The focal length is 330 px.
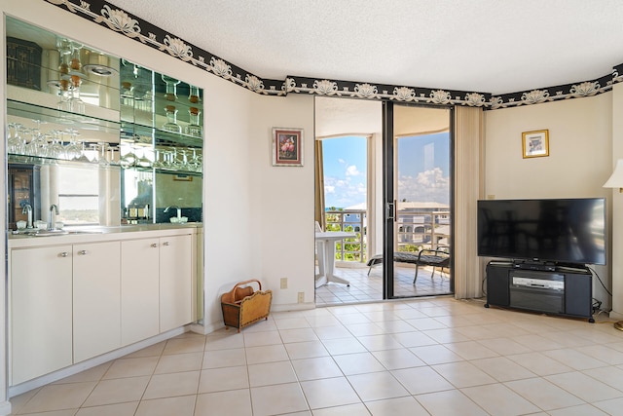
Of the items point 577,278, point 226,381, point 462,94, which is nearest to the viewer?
point 226,381

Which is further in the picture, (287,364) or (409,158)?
(409,158)

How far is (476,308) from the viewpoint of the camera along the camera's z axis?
3.73m

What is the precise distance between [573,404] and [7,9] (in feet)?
12.5

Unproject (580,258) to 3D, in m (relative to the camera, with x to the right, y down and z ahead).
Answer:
(2.71, 0.51, 3.34)

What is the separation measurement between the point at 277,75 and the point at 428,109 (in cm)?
196

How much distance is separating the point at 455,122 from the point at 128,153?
3631 millimetres

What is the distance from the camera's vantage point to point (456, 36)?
267 cm

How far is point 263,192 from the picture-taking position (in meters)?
3.58

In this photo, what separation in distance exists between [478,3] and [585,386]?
2562 mm

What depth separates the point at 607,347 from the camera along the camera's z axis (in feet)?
8.74

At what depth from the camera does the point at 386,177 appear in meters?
3.97

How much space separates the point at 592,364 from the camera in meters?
2.36

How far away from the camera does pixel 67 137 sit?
2.45 meters

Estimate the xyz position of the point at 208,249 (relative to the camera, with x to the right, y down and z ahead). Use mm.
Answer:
(-926, 378, 2986)

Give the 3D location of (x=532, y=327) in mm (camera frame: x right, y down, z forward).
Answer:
(2088, 1129, 3121)

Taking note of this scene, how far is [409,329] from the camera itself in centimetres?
305

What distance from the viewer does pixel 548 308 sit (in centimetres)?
343

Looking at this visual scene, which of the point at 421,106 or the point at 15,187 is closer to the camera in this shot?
the point at 15,187

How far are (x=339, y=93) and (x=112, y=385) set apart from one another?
3.21m

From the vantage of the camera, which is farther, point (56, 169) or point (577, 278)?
point (577, 278)

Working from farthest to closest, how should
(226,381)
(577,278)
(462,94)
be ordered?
1. (462,94)
2. (577,278)
3. (226,381)

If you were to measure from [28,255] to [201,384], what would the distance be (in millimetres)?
1274
